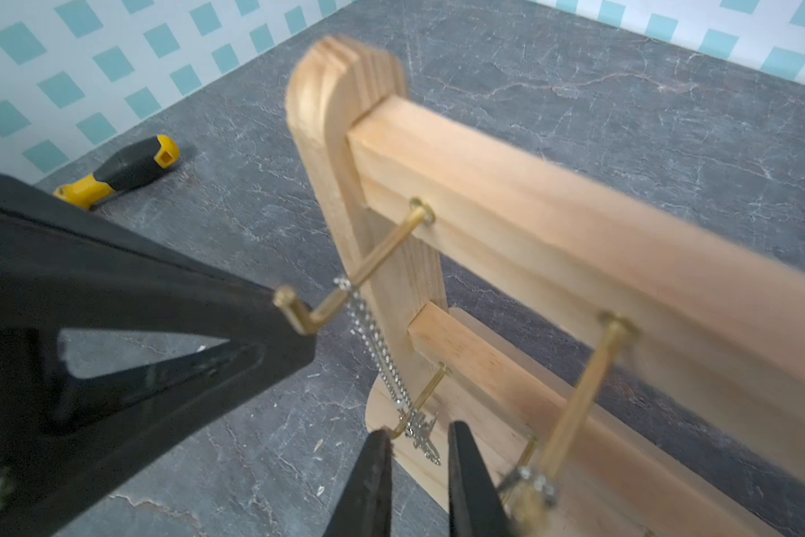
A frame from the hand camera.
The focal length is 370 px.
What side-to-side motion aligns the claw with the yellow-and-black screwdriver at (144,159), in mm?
left by 256 millimetres
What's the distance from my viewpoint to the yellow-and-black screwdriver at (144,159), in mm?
349 millimetres
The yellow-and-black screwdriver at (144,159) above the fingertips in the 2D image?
yes
